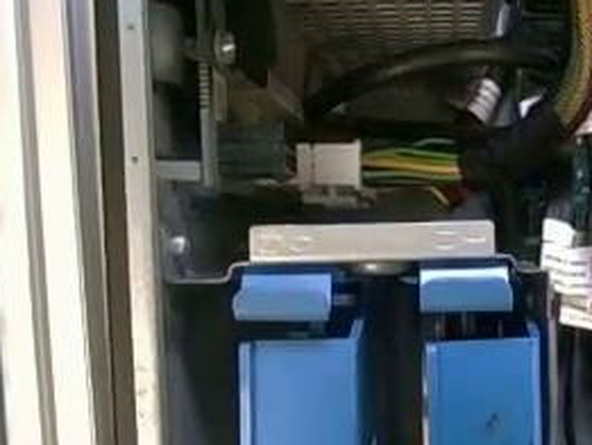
Question: How far off is pixel [110, 144] from whoever took this picture, in inches? Roughly is fine. Digits only.
Answer: 6

Question: Guess how far the disk at [481, 400] is from the lens. Give it in inches. Roughly is fine. Digits only.
Answer: 6

Question: Could you estimate how far pixel [450, 305] is from the camera, in inches? Roughly is fine. Digits only.
Answer: 6

